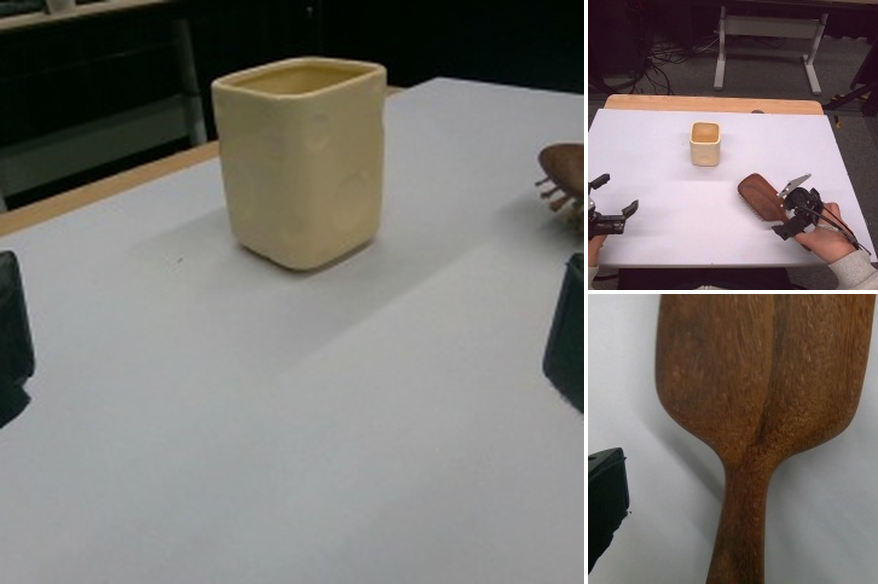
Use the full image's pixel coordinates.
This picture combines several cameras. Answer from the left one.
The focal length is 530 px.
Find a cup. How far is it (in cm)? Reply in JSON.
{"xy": [300, 156], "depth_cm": 28.2}
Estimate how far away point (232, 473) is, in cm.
21.4
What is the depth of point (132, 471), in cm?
21.9
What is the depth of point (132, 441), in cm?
23.3
